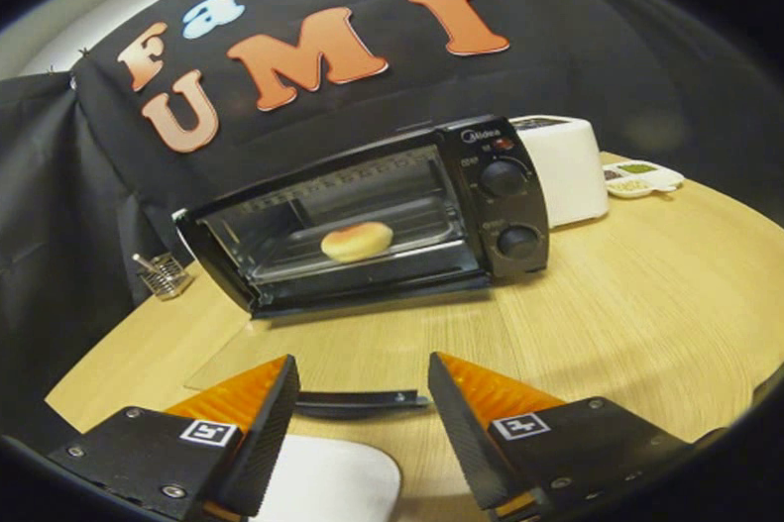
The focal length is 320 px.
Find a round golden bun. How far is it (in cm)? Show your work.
Position in the image: (357, 241)
Opposite edges: (322, 251), (392, 234)
Apparent span = √((392 − 322)² + (251 − 234)²) = 72 px
Real span ≈ 7.3 cm
Depth = focal length × real span ÷ apparent span = 320 × 7.3 ÷ 72 = 32.4 cm
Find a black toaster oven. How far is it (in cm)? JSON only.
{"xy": [500, 195], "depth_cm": 21.8}
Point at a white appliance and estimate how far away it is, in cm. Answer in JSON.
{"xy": [571, 166], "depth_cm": 27.0}
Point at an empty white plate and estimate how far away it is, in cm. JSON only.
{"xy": [331, 484], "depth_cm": 15.1}
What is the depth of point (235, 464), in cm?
6.4
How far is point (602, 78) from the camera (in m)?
0.556
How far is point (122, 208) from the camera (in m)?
1.035
